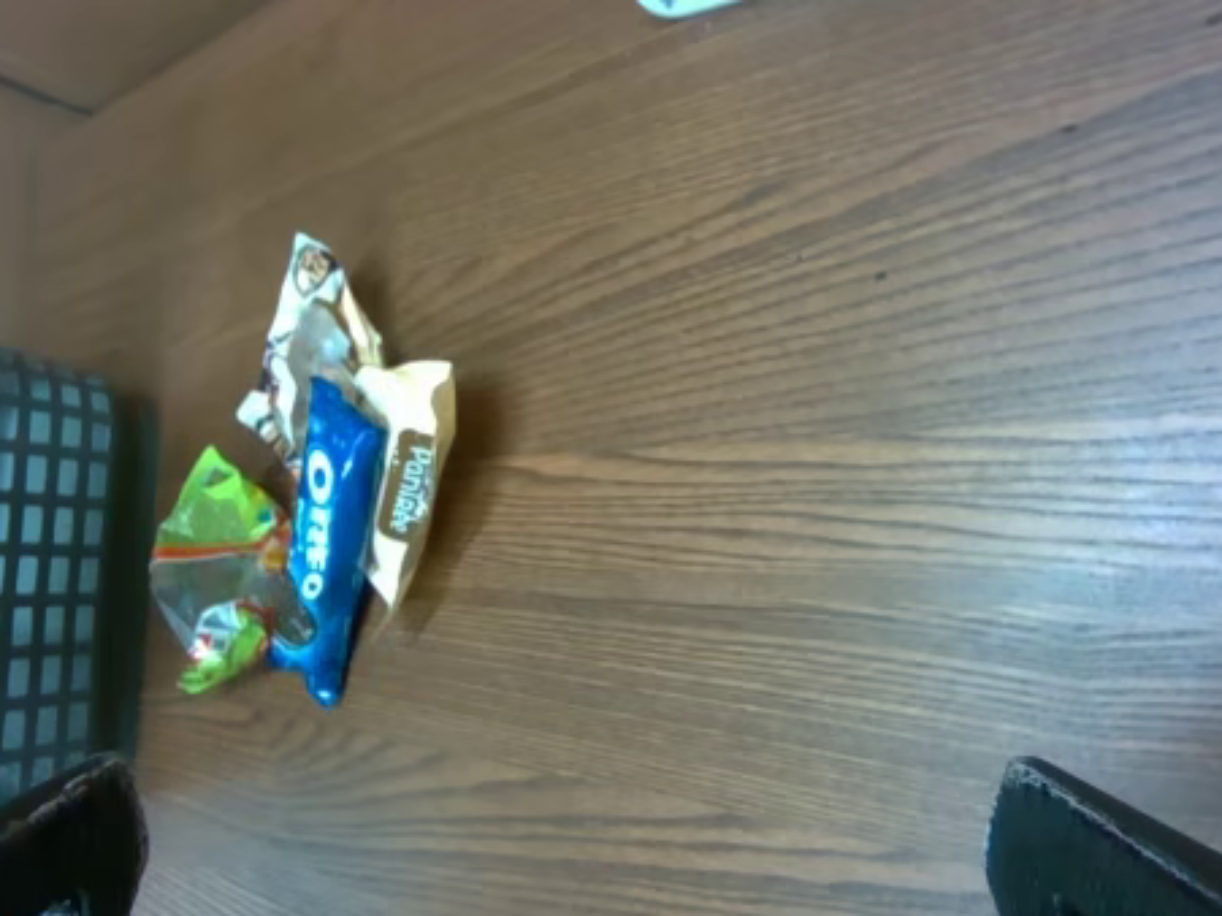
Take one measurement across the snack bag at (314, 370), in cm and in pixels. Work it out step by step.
Real size: about 12.3 cm
Endpoints: (284, 457), (346, 278)
Apparent size = sqrt((346 - 284)^2 + (457 - 278)^2) = 189 px
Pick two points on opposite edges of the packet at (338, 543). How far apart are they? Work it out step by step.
Real size: about 4.3 cm
Endpoints: (293, 537), (365, 548)
Apparent size = sqrt((365 - 293)^2 + (548 - 537)^2) = 73 px
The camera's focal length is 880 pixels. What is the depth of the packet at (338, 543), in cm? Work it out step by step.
Distance from the camera = focal length * real size / apparent size = 880 * 4.3 / 73 = 51.8 cm
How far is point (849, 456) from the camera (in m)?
0.369
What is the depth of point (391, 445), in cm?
47.4
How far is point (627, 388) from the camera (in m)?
0.441
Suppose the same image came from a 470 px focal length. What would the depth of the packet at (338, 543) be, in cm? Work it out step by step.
Distance from the camera = focal length * real size / apparent size = 470 * 4.3 / 73 = 27.7 cm
